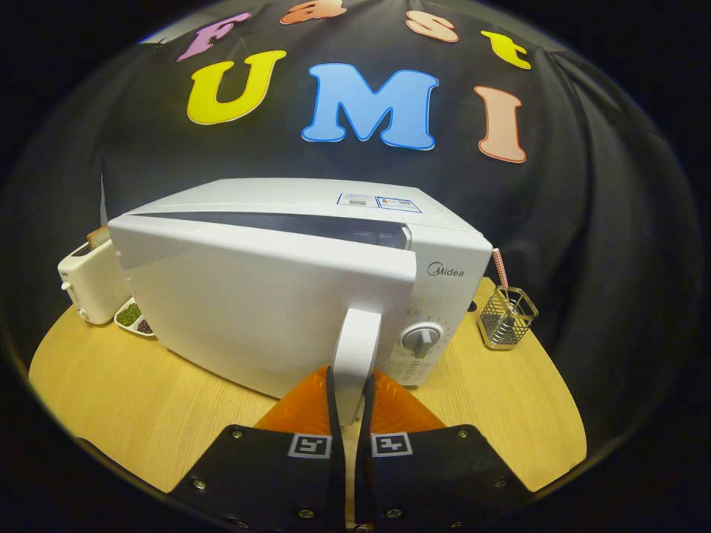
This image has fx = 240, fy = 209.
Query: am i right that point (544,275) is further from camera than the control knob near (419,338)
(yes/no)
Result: Yes
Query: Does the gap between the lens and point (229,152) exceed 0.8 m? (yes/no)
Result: No
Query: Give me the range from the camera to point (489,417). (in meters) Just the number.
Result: 0.239
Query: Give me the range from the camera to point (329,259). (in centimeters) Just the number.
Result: 11.0
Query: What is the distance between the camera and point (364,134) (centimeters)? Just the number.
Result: 52.4
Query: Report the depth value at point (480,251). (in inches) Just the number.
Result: 6.6
